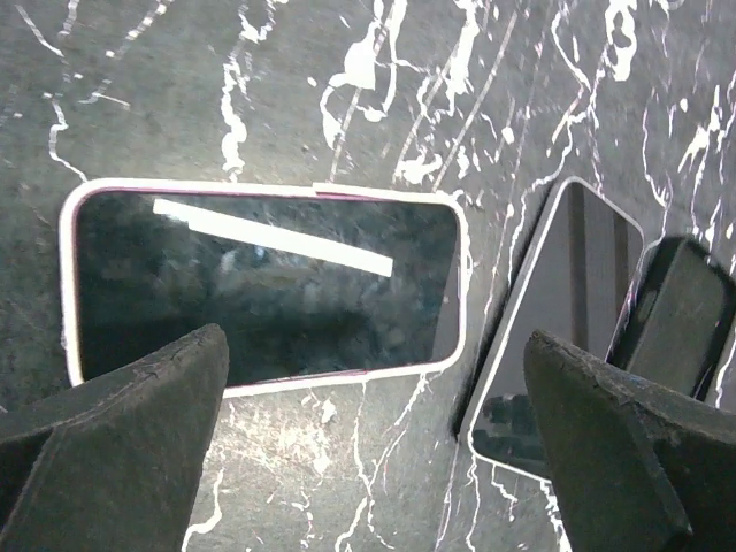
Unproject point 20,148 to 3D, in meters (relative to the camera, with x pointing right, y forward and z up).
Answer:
(-0.111, 0.160, 0.040)

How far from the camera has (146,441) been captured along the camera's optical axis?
99mm

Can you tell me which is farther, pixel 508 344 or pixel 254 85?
pixel 508 344

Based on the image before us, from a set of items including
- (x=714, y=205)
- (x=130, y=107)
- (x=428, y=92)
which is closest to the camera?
(x=130, y=107)

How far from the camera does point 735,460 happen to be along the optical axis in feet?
0.195

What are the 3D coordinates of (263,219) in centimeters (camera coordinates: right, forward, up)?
(-3.8, 18.2, 2.1)

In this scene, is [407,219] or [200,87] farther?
[407,219]

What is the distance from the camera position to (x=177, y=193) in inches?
6.69

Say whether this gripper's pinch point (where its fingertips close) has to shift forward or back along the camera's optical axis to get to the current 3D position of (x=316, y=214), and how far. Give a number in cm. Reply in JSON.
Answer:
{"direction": "forward", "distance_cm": 4.0}

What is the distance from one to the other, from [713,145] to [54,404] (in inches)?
14.20

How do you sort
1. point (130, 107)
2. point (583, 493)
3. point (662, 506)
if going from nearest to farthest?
point (662, 506) < point (583, 493) < point (130, 107)

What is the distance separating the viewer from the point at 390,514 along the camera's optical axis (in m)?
0.221

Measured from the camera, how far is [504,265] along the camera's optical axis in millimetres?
241

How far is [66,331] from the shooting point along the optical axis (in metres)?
0.158

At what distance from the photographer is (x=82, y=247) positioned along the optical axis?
0.159 m

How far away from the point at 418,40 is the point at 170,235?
133 millimetres

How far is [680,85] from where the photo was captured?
0.942 ft

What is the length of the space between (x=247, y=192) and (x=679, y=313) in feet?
0.853

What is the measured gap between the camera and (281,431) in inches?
7.85

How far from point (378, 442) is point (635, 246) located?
180 mm

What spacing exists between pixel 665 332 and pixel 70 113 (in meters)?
0.311

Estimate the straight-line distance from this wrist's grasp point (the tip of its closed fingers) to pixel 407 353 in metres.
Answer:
0.062

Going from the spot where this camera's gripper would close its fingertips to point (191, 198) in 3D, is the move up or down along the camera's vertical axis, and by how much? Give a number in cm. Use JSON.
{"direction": "up", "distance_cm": 4.6}

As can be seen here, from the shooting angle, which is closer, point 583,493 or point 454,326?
point 583,493

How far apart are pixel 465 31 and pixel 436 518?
226 mm

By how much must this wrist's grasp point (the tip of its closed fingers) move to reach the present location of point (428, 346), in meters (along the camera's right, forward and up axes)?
(0.024, 0.062, -0.011)

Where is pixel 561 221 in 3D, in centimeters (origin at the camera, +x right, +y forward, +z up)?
(9.7, 24.5, 2.7)
